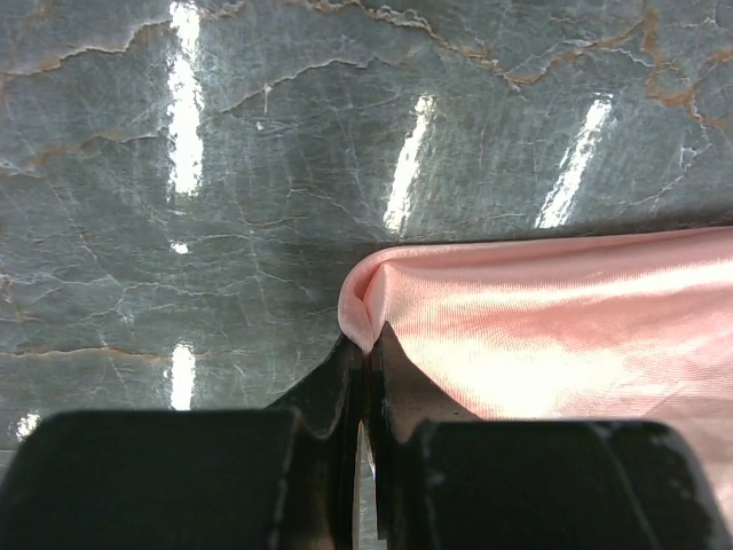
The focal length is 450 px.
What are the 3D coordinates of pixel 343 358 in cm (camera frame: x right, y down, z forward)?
(-0.7, 2.0, 11.1)

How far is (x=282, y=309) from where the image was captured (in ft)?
0.49

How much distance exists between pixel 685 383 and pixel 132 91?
0.24 metres

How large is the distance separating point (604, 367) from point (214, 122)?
0.566 feet

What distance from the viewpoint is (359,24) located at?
10.9 centimetres

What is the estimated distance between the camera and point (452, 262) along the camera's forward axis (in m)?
0.15

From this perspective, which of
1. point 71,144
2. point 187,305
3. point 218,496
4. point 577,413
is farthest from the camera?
point 577,413

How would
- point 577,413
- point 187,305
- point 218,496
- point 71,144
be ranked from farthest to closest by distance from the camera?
point 577,413, point 187,305, point 71,144, point 218,496

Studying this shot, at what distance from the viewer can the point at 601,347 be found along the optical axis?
0.587 feet

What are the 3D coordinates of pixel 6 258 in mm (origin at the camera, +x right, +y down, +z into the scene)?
(-105, -5, 127)

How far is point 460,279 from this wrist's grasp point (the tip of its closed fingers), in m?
0.04

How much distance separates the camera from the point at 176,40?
0.345ft

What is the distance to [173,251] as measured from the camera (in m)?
0.13

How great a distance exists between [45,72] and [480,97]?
10.8 centimetres

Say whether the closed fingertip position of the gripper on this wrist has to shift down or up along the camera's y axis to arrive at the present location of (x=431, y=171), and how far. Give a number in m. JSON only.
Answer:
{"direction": "up", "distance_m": 0.049}

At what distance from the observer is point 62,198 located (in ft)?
0.39

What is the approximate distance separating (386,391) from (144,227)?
8.6 centimetres

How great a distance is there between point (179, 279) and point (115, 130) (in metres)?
0.04

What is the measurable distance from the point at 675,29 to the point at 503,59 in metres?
0.05

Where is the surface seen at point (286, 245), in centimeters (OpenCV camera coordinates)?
(-2.6, -0.9, 13.7)

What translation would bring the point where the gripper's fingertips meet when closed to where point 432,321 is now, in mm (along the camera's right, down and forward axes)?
(23, -3, 9)

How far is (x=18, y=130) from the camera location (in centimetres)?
11.0

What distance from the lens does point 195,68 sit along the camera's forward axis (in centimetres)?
10.9

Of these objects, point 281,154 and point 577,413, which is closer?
point 281,154

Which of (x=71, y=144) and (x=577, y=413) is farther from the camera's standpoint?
(x=577, y=413)

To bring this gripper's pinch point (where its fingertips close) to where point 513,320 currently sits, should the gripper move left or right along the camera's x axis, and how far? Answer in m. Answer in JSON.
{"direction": "right", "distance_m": 0.053}

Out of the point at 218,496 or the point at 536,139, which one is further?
the point at 536,139
